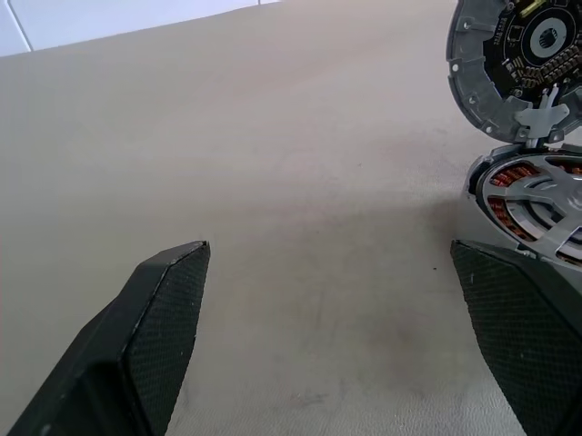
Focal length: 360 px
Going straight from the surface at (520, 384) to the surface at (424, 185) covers 15.1 centimetres.
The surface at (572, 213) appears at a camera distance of 13.4 centimetres.
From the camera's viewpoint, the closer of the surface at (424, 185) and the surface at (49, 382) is the surface at (49, 382).
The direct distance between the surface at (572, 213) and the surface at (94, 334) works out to 16.1 centimetres.
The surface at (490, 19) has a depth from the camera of 14.1 centimetres.
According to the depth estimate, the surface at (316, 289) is 15.6 centimetres from the camera.
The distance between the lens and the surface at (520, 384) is 7.2 centimetres.
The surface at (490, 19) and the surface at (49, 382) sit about 18.1 centimetres from each other.
